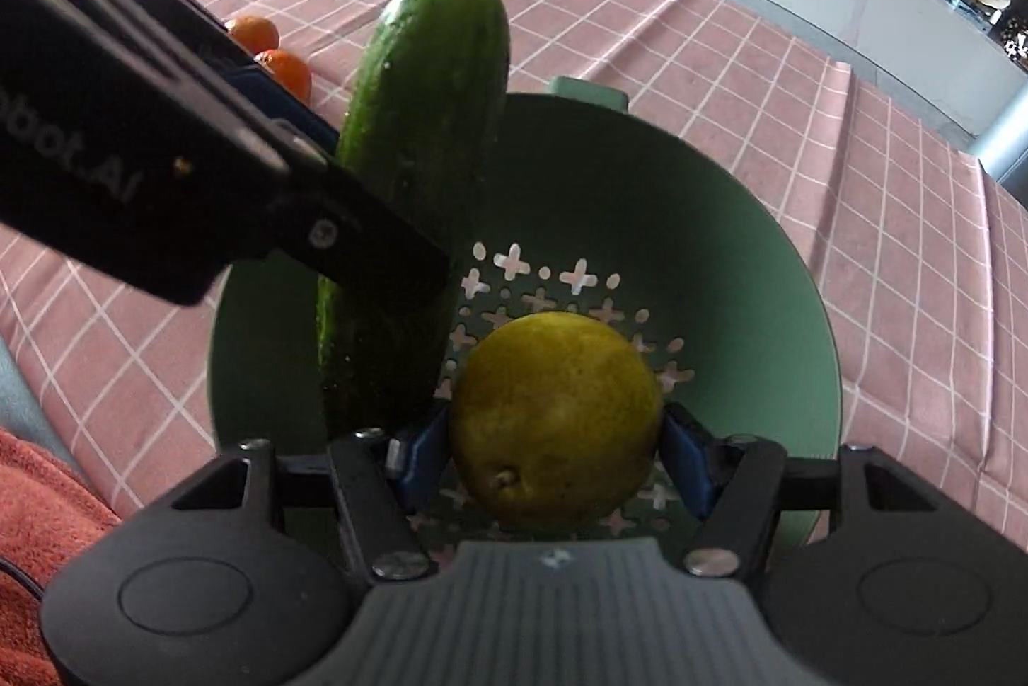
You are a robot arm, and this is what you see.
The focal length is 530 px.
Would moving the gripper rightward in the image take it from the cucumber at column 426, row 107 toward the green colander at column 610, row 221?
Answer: yes
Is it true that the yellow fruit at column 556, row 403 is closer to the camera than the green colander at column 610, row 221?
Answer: yes
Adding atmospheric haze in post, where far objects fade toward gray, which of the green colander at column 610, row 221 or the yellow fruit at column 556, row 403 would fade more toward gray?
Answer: the green colander
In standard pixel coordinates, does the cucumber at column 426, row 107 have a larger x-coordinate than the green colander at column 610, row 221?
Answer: no
